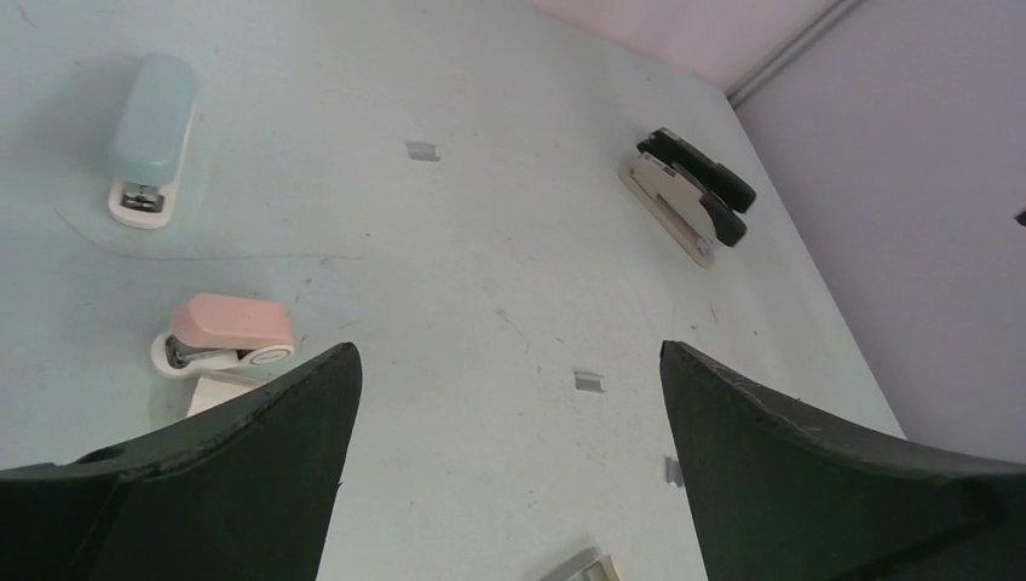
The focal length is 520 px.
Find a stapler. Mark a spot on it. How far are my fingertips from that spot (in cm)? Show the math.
Where the fingertips would meet: pixel (510, 354), depth: about 14.9 cm
Stapler: pixel (689, 190), depth: about 57.4 cm
Forward = object depth - fingertip depth = 57.4 - 14.9 = 42.5 cm
Right of the fingertips: about 19.4 cm
Down from the fingertips: about -13.0 cm
Distance = sqrt(forward^2 + right^2 + down^2) = sqrt(42.5^2 + 19.4^2 + (-13.0)^2) = 48.5 cm
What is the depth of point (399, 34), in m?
0.498
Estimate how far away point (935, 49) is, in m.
0.707
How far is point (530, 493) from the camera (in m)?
0.351
